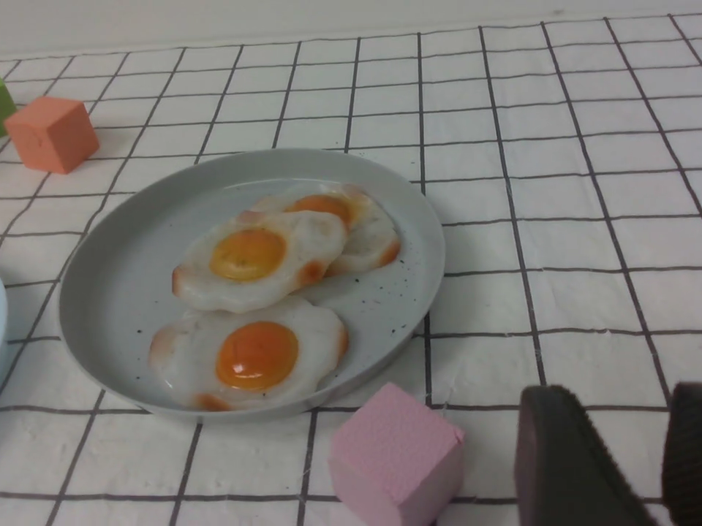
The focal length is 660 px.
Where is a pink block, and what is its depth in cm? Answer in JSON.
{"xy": [396, 446], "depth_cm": 22.4}
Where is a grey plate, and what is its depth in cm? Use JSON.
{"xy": [117, 304], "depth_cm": 33.4}
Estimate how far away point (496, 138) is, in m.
0.415
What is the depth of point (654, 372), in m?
0.277
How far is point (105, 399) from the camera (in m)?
0.292
